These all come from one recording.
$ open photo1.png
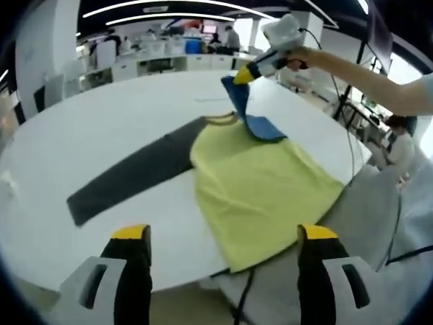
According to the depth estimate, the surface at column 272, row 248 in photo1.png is 0.23 meters from the camera.
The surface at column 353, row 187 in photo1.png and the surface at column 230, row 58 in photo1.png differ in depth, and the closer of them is the surface at column 353, row 187 in photo1.png.
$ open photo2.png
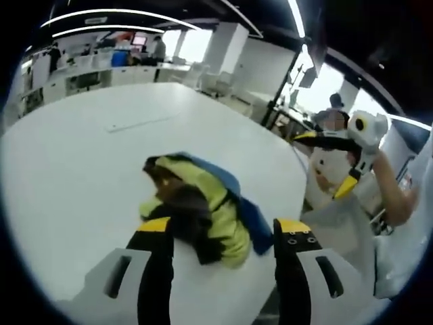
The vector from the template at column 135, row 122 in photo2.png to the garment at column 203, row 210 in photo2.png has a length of 0.41 meters.
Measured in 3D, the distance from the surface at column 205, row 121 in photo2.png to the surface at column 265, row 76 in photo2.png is 4.63 meters.
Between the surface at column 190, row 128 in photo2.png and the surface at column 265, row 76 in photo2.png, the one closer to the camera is the surface at column 190, row 128 in photo2.png.
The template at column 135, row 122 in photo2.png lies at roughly 0.43 meters from the camera.
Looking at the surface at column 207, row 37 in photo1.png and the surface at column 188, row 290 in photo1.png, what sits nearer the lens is the surface at column 188, row 290 in photo1.png.
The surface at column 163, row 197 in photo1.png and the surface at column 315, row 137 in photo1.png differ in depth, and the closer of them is the surface at column 163, row 197 in photo1.png.
